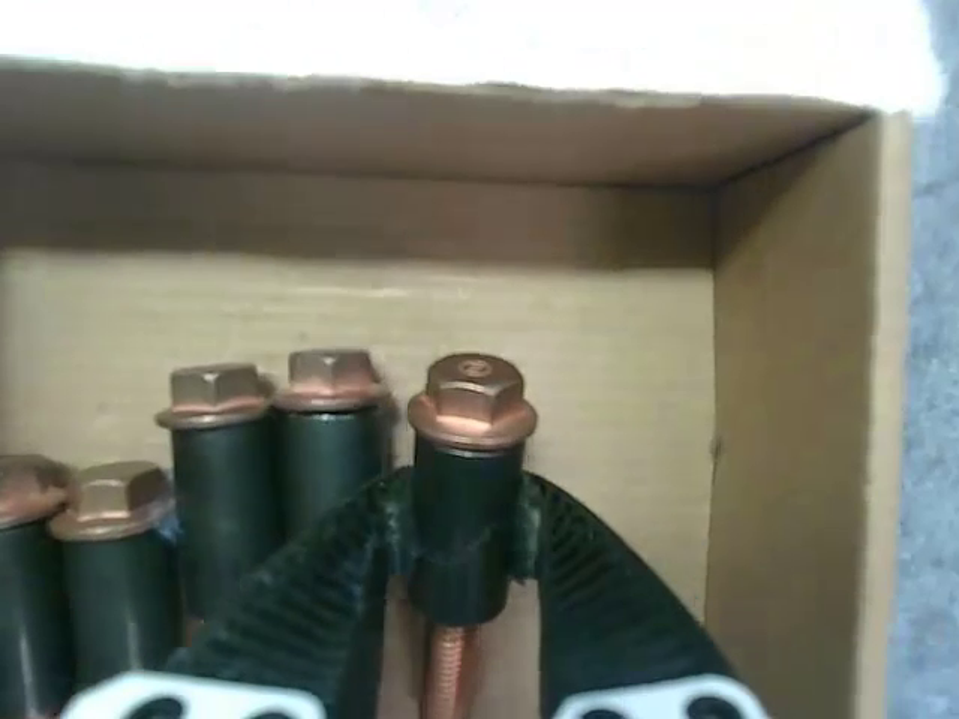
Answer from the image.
To reach the copper-coloured metal bolt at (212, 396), which vertical direction in the picture must the cardboard box at (684, 262) travel? Answer: down
Direction check: does moving the copper-coloured metal bolt to the cardboard box at (684, 262) mean going left or right in the image? Answer: right
